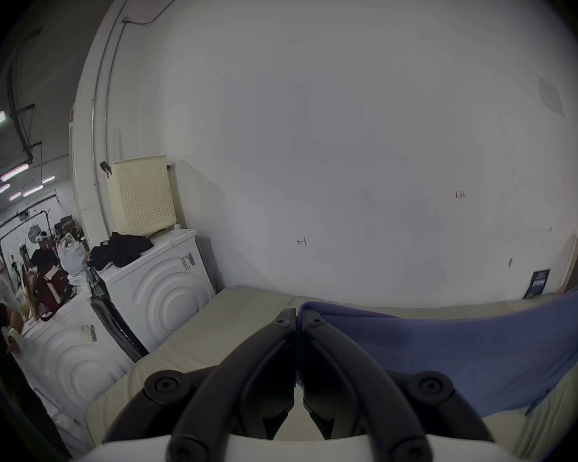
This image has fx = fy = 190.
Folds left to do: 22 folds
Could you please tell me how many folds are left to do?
22 folds

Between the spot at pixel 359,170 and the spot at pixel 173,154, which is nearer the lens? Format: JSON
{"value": "spot at pixel 359,170"}

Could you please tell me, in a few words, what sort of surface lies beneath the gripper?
A flat beige surface

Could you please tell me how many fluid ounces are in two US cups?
There are 16 US fluid ounces in two US cups.

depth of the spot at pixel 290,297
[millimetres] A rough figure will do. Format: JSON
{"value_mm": 873}

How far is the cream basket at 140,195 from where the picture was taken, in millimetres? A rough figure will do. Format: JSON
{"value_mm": 849}

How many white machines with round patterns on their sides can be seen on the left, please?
There are two white machines with round patterns.

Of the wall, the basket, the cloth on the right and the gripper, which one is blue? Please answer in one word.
Cloth

